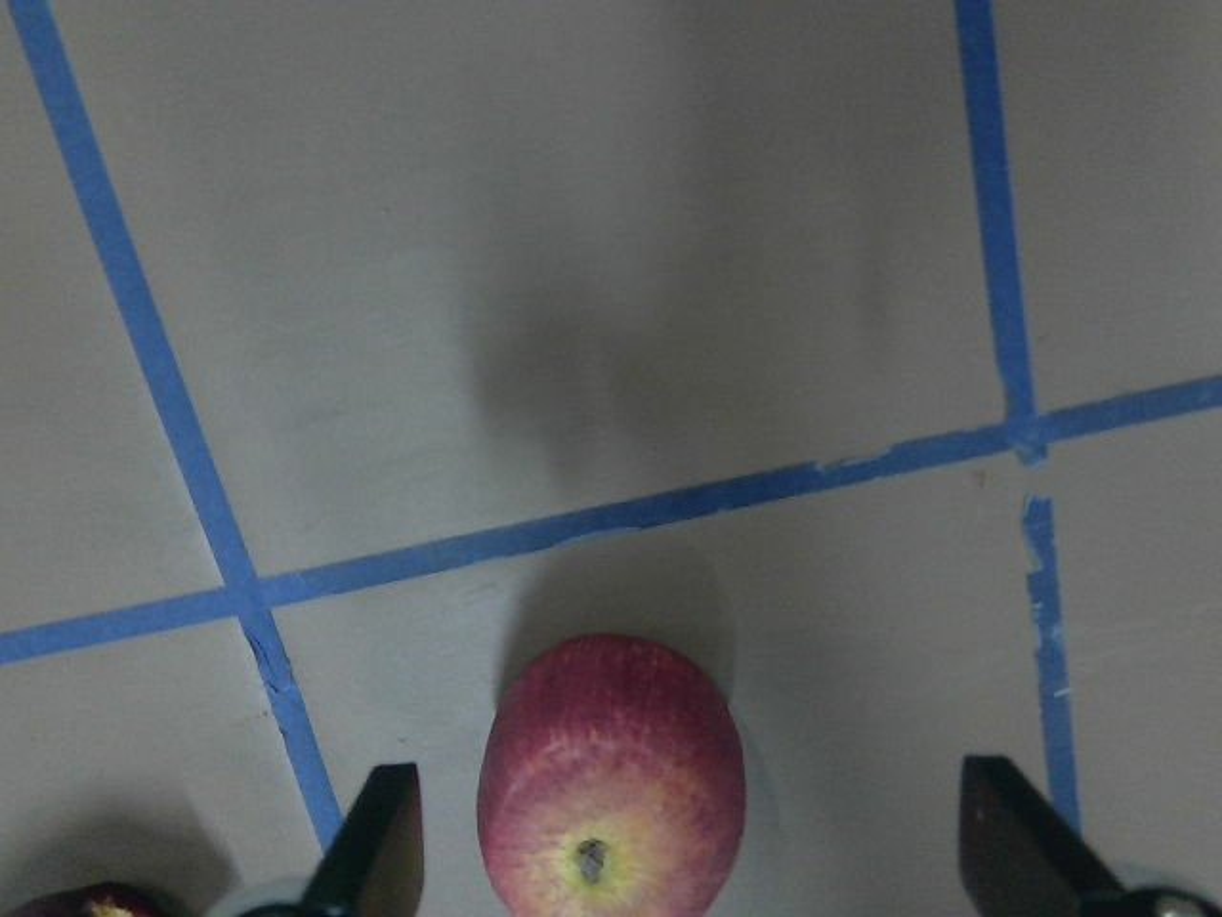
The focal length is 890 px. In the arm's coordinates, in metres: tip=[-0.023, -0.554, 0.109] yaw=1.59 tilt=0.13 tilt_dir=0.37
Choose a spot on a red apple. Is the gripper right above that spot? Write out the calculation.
Red apple: pixel (613, 788)
Where the gripper would land: (643, 567)
Offset right in the picture ≈ -0.012 m
Offset up in the picture ≈ -0.036 m
Picture right, in the arm's axes = (cos(yaw), sin(yaw)) = (cos(1.59), sin(1.59)) = (-0.019, 1.000)
Picture up, in the arm's axes = (-sin(yaw), cos(yaw)) = (-1.000, -0.019)
Move = offset right * picture right + offset up * picture up = -0.012 * (-0.019, 1.000) + (-0.036) * (-1.000, -0.019) = (0.036, -0.011) m
Target = tip + move = (-0.023, -0.554) + (0.036, -0.011) = (0.013, -0.565) m
Distance to move = sqrt(0.036^2 + (-0.011)^2) = 0.038 m
Lined up (within 0.02 m)? 0.038 >= 0.02, so no
